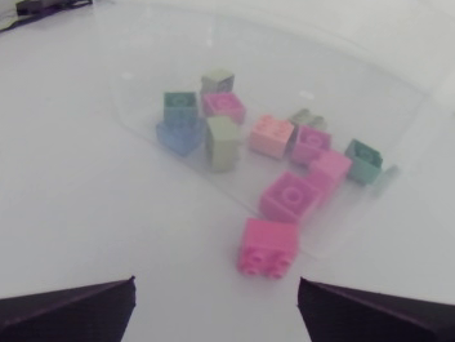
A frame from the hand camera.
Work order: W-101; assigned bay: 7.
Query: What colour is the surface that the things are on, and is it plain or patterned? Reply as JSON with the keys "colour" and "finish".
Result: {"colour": "white", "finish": "plain"}
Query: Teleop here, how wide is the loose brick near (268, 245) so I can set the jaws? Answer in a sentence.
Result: Side to side, the width of the loose brick near (268, 245) is about 3.3 centimetres.
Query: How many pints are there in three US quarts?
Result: There are six US pints in three US quarts.
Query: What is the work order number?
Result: The work order number is W-101.
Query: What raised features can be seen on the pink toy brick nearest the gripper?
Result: It has small round studs sticking out from it.
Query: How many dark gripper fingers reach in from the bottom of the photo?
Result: Two dark gripper fingers can be seen.
